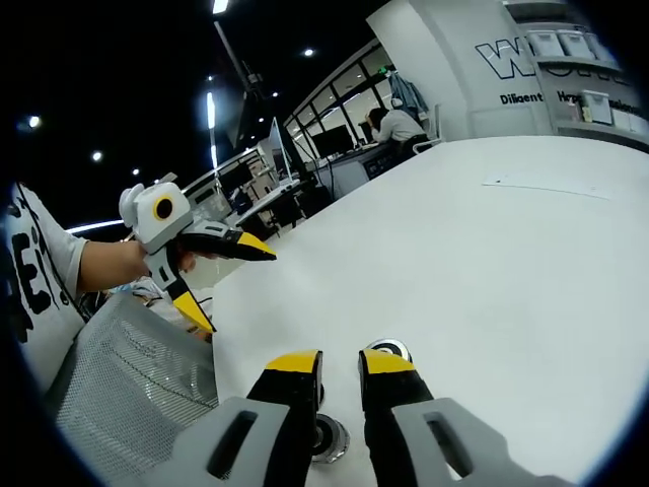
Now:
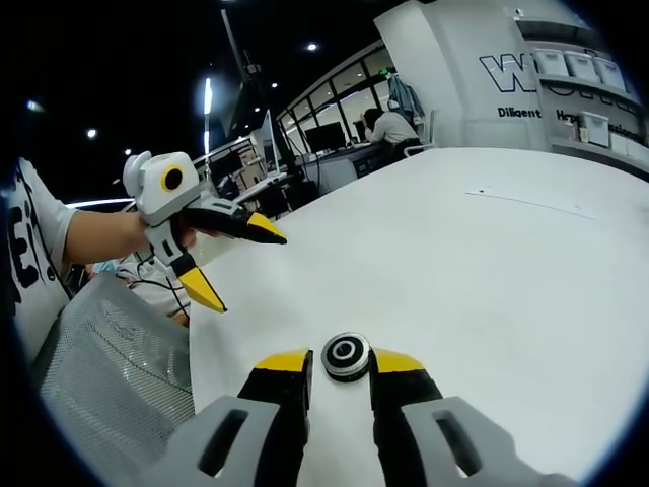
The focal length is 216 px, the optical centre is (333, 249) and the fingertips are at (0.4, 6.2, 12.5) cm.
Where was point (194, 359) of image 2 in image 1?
[218, 374]
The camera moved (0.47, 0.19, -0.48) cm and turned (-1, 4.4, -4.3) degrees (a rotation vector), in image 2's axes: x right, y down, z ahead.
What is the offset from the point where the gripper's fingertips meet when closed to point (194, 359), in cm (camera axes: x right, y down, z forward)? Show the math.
Match in image 1: (218, 374)
Lens distortion: too large to triangulate
Depth by eye ≈ 21.9 cm
Right of the camera ≈ -19.0 cm
Down from the camera ≈ 15.0 cm
From the fingertips = (right, down, depth) - fingertips = (-19.0, 15.0, 21.9) - (0.4, 6.2, 12.5) = (-19.4, 8.8, 9.4) cm
Between the fingers? no
